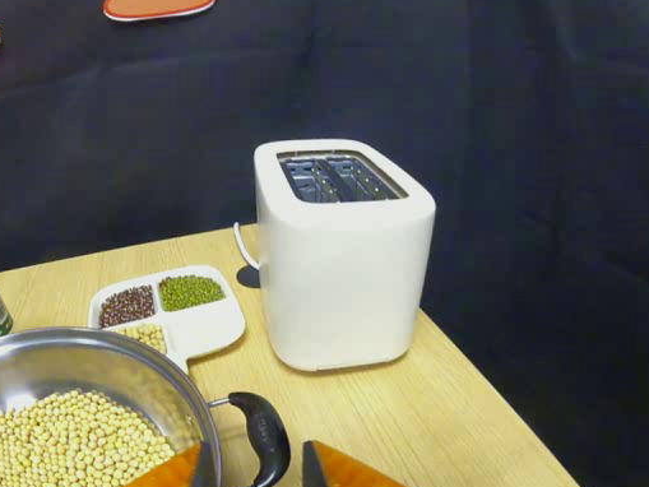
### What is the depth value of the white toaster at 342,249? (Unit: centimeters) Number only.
25.6

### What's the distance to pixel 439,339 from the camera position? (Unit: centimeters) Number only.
35.4

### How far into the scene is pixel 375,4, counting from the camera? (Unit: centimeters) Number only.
55.1

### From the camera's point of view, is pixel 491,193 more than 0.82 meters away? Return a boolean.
false

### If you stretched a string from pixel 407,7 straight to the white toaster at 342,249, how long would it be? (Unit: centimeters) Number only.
56.7

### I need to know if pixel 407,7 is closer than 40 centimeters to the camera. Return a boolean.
false

